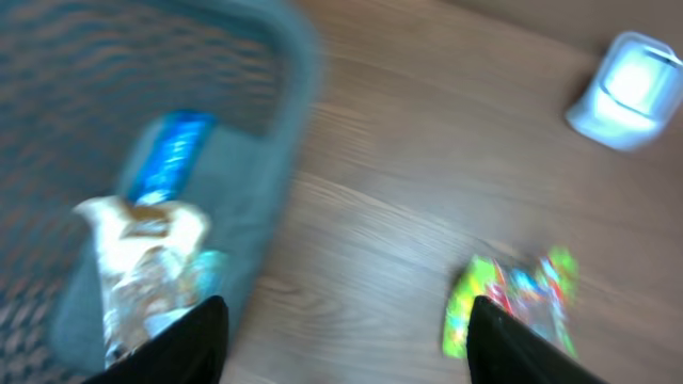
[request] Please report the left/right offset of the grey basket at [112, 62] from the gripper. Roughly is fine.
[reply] 25 cm to the left, roughly.
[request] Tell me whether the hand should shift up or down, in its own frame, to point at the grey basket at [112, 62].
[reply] Move up.
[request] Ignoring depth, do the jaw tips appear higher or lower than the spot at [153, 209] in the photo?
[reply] In the photo, the jaw tips appear lower than the spot at [153, 209].
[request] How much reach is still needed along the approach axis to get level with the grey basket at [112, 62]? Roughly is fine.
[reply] Approximately 33 cm.
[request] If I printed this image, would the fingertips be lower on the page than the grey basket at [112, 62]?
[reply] Yes.
